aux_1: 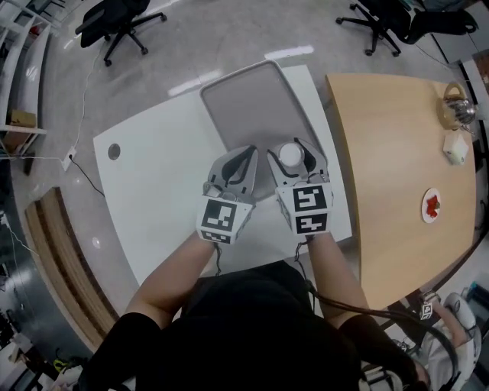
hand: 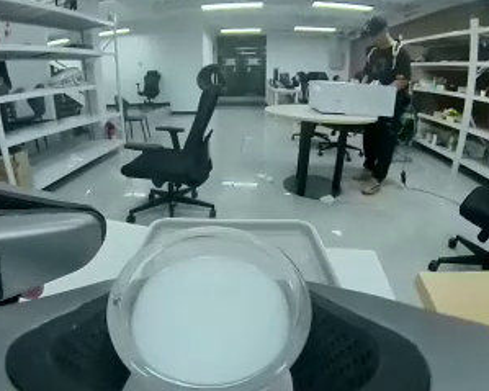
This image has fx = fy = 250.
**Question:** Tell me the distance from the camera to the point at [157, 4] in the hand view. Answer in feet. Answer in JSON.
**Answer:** {"result_ft": 14.1}

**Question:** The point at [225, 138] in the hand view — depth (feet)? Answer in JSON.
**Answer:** {"result_ft": 13.1}

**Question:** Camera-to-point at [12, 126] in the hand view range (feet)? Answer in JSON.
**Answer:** {"result_ft": 6.5}

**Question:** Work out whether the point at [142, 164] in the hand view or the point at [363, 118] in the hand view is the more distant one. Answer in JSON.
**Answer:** {"result": "point at [363, 118] in the hand view"}

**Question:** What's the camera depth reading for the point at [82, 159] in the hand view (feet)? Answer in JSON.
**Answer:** {"result_ft": 8.1}

